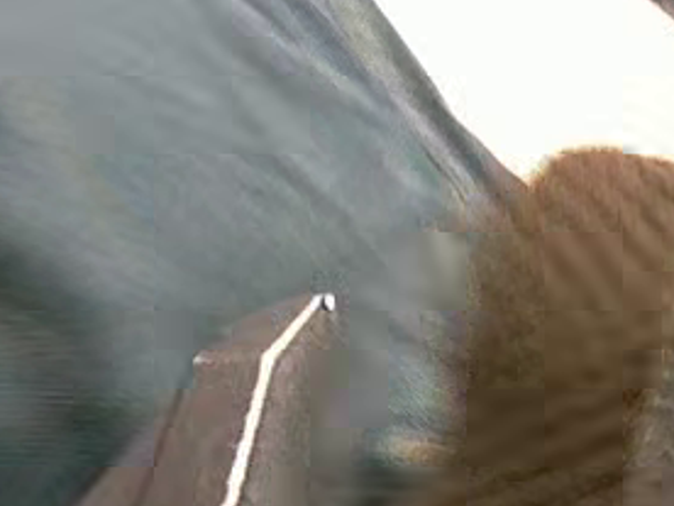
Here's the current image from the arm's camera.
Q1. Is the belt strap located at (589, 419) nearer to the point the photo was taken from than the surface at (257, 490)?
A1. No.

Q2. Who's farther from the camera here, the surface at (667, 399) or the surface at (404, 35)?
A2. The surface at (404, 35).

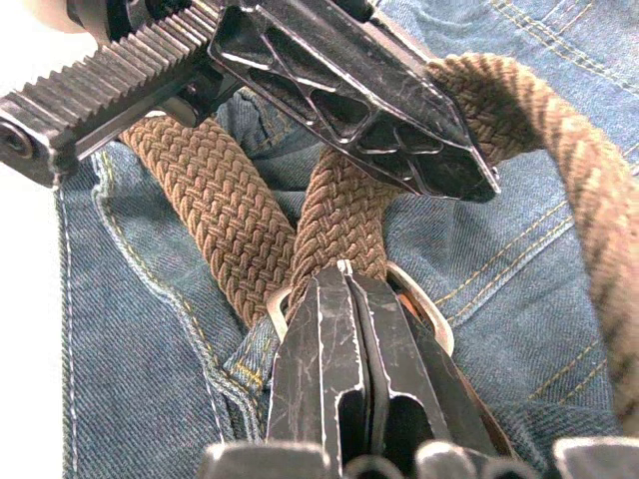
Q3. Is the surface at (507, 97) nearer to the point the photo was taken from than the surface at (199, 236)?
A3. Yes.

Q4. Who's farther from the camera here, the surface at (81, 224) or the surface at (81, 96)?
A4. The surface at (81, 224).

